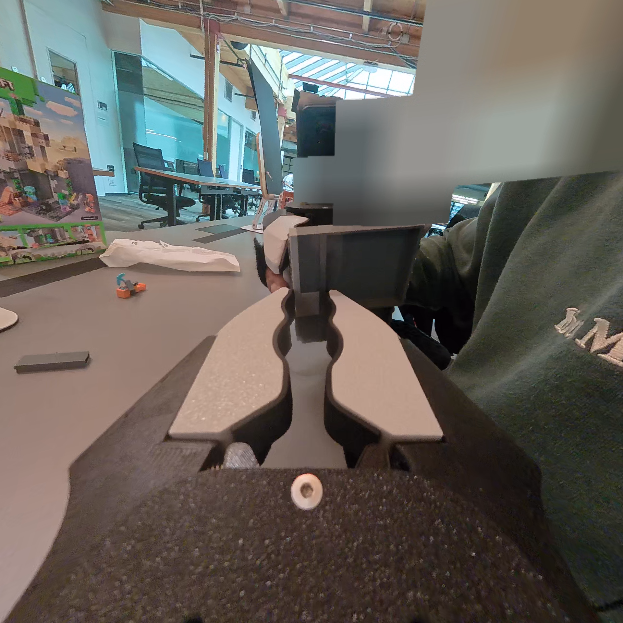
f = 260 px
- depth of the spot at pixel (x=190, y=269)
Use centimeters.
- Depth: 52.3cm.
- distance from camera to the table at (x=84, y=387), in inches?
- Roughly 9.2in from the viewpoint.
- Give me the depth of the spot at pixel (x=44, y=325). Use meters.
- About 0.300m from the camera.
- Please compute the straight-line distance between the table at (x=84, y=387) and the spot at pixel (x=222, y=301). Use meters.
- My estimate is 0.230m.
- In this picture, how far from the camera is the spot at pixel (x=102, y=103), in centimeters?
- Looks like 449.1cm.
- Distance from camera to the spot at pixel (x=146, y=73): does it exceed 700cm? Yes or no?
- no
